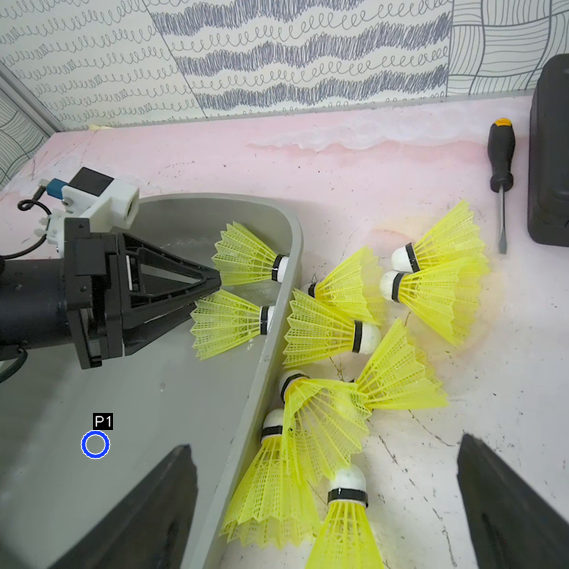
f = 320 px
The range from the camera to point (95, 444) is 29.0 cm.
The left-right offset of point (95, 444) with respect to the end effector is 21.0 cm left.
